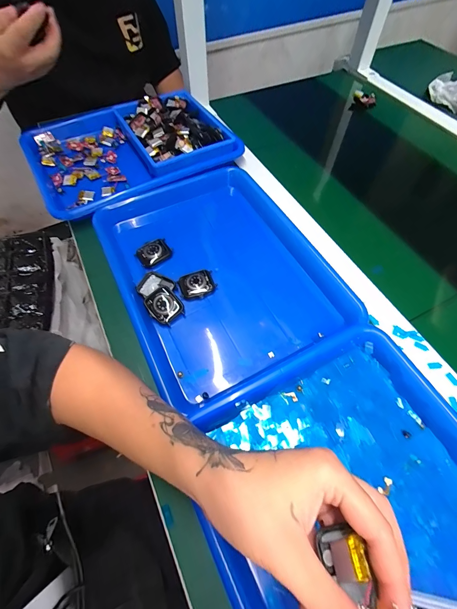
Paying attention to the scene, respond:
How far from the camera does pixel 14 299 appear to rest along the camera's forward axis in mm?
465

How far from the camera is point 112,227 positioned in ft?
1.369

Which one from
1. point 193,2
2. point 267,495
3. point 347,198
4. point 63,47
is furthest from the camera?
point 347,198

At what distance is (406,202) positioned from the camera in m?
1.450

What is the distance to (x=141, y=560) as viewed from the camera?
0.335 m

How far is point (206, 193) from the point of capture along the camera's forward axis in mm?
450

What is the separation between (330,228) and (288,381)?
94.2cm

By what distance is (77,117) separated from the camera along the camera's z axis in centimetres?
49.9

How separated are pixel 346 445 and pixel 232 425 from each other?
0.111 meters

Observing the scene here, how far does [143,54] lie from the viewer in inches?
30.18

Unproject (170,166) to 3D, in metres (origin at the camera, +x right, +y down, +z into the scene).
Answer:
(-0.090, -0.216, 0.436)

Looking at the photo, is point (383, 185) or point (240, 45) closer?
point (240, 45)

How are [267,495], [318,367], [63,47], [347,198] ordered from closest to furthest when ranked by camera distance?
[267,495]
[318,367]
[63,47]
[347,198]

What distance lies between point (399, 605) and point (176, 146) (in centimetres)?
55.5

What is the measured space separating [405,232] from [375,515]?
165.7 cm

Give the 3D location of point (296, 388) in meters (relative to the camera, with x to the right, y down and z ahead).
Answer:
(0.072, 0.090, 0.299)

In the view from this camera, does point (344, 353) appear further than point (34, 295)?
No

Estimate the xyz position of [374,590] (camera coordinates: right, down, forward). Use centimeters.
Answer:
(7.9, 15.4, 15.1)

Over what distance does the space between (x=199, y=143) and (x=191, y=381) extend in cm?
38.4

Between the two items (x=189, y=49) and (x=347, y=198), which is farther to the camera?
(x=347, y=198)

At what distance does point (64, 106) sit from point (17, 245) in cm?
36.9

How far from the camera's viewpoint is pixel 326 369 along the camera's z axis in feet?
1.015

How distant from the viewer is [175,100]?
0.524 m
